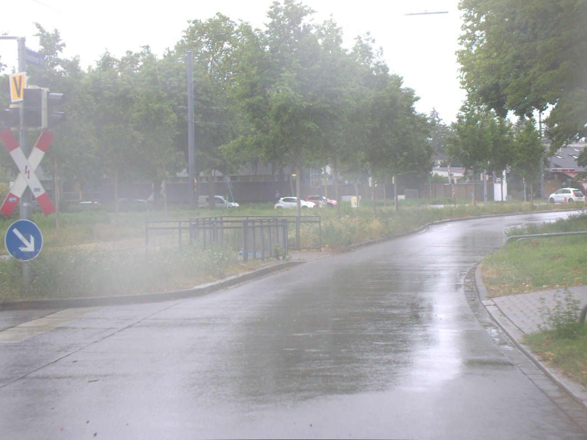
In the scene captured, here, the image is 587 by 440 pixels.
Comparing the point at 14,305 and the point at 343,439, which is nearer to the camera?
the point at 343,439

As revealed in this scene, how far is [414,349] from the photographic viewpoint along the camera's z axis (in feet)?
41.8

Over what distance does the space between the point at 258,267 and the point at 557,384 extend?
46.3ft

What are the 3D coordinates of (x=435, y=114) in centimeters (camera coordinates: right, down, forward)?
(635, -469, 5631)

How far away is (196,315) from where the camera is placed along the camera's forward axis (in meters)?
15.8

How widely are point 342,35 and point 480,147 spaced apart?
129 ft

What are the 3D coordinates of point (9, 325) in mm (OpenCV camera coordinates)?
(-4032, 1492, 17883)

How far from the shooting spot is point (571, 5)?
42.0 metres

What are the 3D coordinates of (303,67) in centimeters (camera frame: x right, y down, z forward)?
(28, -439, 3647)

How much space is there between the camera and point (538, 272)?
21.8m

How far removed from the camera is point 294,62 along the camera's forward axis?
37112mm

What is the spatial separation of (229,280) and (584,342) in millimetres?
10482

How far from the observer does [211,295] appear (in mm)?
19350

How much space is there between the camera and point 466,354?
12.1 metres

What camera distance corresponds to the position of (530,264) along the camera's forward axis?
23504 mm

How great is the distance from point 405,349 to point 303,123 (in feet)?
77.7

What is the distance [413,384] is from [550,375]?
143 centimetres

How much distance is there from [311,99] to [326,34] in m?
2.17

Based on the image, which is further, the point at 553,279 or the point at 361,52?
the point at 361,52

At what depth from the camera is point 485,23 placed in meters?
61.1

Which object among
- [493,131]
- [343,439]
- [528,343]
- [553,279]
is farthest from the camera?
[493,131]

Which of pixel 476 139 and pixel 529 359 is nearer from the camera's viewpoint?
pixel 529 359

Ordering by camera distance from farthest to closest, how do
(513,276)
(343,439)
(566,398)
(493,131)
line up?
(493,131) > (513,276) > (566,398) > (343,439)
